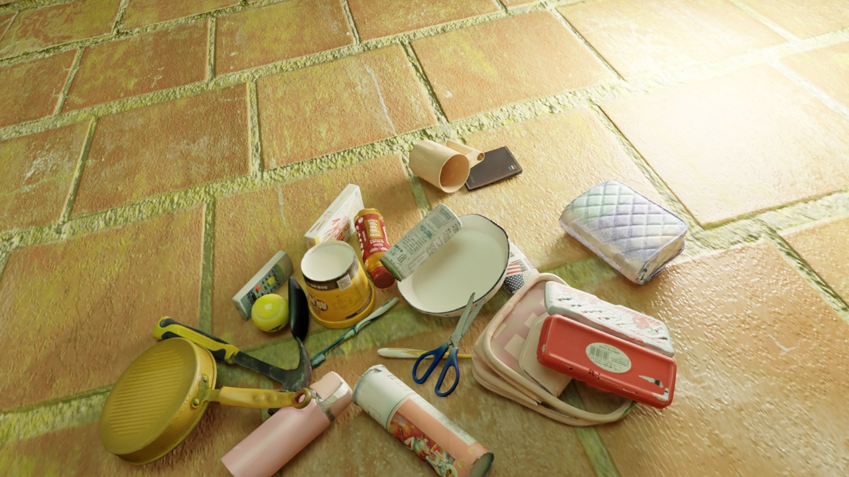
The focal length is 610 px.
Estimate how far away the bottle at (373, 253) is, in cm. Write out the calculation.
Endpoints: (366, 208), (384, 289)
Actual span ≈ 15.3 cm
Span in the image = √((384 − 366)² + (289 − 208)²) = 83 px
Depth = focal length × actual span ÷ span in the image = 610 × 15.3 ÷ 83 = 112.4 cm
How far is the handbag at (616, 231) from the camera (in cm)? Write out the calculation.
Endpoints: (581, 193), (671, 261)
Actual span ≈ 19.6 cm
Span in the image = √((671 − 581)² + (261 − 193)²) = 113 px
Depth = focal length × actual span ÷ span in the image = 610 × 19.6 ÷ 113 = 105.8 cm
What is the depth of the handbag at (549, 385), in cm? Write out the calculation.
Endpoints: (531, 279), (614, 422)
Actual span ≈ 24.5 cm
Span in the image = √((614 − 531)² + (422 − 279)²) = 165 px
Depth = focal length × actual span ÷ span in the image = 610 × 24.5 ÷ 165 = 90.6 cm
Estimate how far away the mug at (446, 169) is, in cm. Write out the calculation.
Endpoints: (414, 145), (468, 177)
Actual span ≈ 13.0 cm
Span in the image = √((468 − 414)² + (177 − 145)²) = 63 px
Depth = focal length × actual span ÷ span in the image = 610 × 13.0 ÷ 63 = 125.9 cm
